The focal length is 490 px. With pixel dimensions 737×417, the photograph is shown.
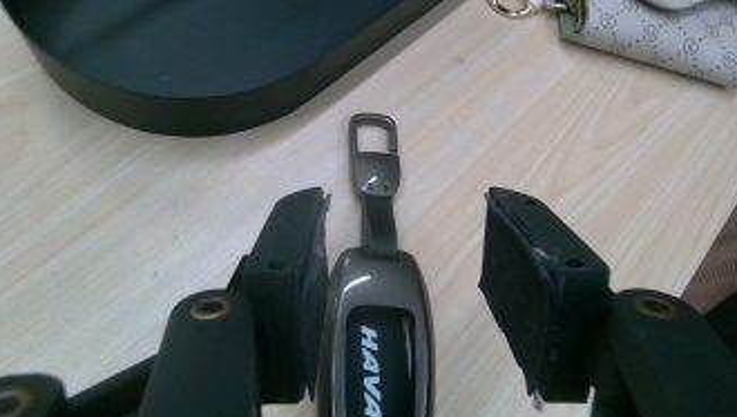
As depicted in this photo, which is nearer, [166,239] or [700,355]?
[700,355]

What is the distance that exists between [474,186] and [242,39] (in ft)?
0.42

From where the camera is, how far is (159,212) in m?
0.19

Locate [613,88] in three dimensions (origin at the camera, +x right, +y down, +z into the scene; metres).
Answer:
(0.131, -0.065, 0.260)

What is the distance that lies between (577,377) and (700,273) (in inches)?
10.63

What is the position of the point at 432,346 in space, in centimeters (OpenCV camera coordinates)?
(2.3, 4.9, 17.4)

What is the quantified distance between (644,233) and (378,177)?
130 millimetres

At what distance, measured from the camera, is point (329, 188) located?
206 millimetres

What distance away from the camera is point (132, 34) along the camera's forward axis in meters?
0.21

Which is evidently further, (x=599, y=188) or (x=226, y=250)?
(x=599, y=188)

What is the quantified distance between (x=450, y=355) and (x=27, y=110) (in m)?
0.20

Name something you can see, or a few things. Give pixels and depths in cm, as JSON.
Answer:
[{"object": "tray", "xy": [255, 63], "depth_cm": 22.1}, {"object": "table", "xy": [21, 253], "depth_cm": 17.2}, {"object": "key fob", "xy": [374, 373], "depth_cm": 16.9}]

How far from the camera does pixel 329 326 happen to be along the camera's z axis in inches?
6.76

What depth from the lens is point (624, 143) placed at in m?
0.25

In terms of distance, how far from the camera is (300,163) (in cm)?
20.7

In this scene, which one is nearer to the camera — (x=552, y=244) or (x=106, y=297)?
(x=552, y=244)

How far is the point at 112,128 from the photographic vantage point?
196 mm

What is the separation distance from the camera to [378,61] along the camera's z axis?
235 mm
